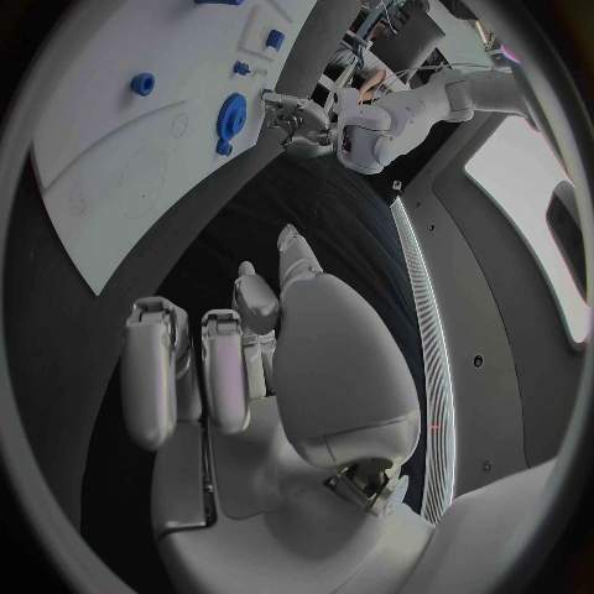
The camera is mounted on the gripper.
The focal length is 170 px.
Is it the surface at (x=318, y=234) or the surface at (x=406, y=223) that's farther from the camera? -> surface at (x=406, y=223)
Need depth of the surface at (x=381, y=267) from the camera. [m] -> 1.26
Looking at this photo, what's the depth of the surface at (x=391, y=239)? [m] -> 1.78
